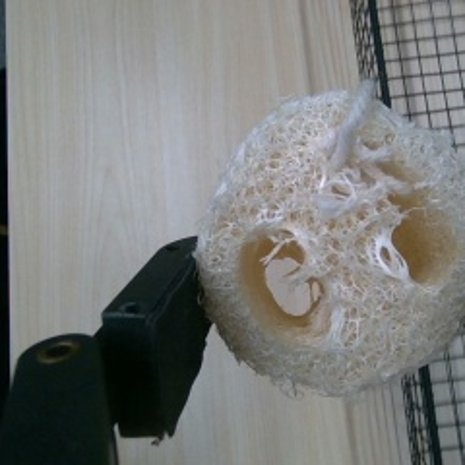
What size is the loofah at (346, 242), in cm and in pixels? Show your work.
Real span ≈ 5.2 cm
Opposite edges: (262, 373), (422, 127)
Span in the image = √((422 - 262)² + (373 - 127)²) = 293 px
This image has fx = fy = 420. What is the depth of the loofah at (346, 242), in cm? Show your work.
Depth = focal length · real span / span in the image = 420 · 5.2 / 293 = 7.5 cm
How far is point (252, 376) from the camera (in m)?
0.259
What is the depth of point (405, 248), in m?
0.077
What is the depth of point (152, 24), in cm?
29.7
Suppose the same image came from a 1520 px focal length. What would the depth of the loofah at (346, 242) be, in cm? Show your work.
Depth = focal length · real span / span in the image = 1520 · 5.2 / 293 = 27.0 cm
